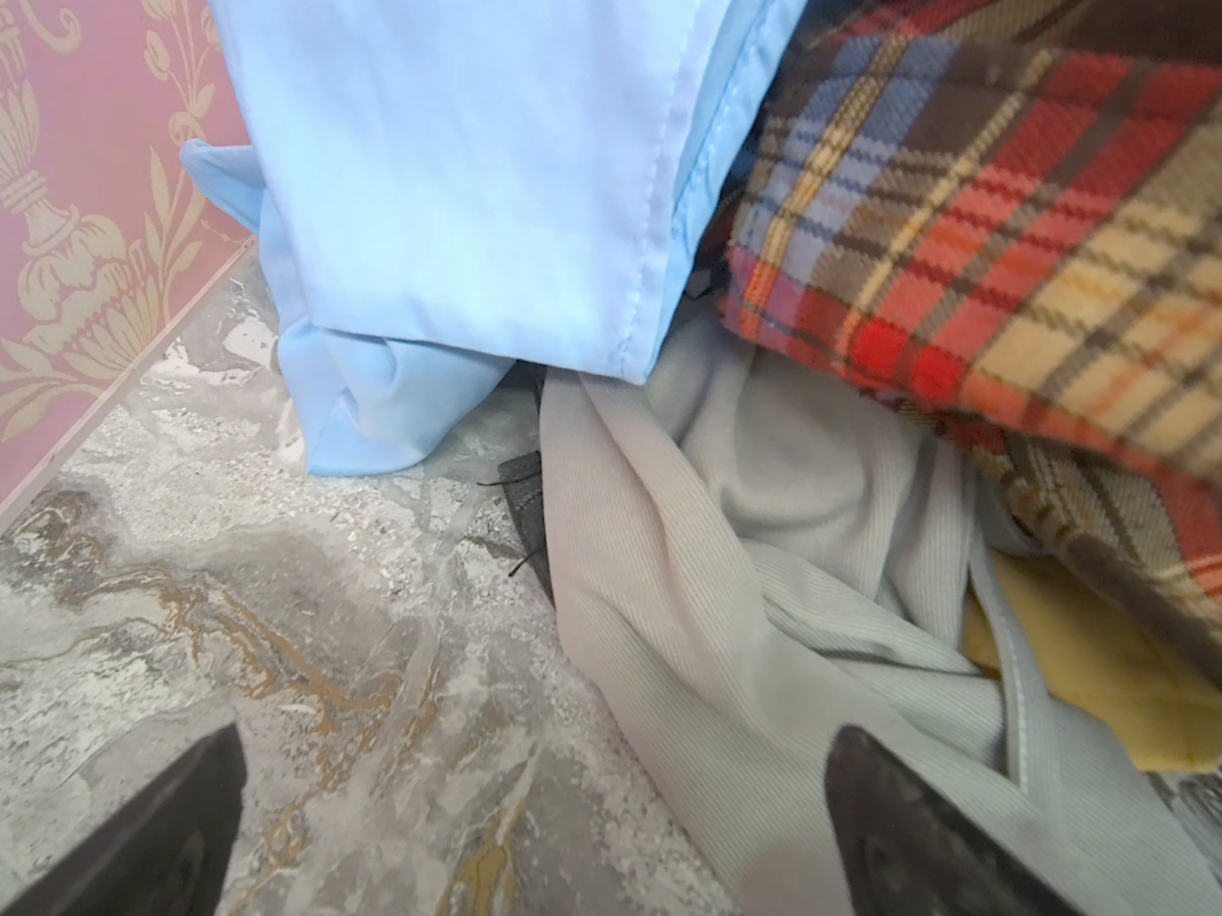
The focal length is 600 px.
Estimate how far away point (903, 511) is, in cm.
14.9
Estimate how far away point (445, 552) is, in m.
0.19
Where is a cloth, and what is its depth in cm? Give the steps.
Pixel: (768, 533)
Endpoints: (669, 805), (1006, 604)
Size in the image = √((1006 - 669)² + (805 - 604)²) = 392 px
Real size ≈ 8.9 cm
Distance = focal length · real size / size in the image = 600 · 8.9 / 392 = 13.6 cm
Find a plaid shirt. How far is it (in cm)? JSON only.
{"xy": [1067, 224], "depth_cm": 7.4}
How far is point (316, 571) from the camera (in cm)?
19.0
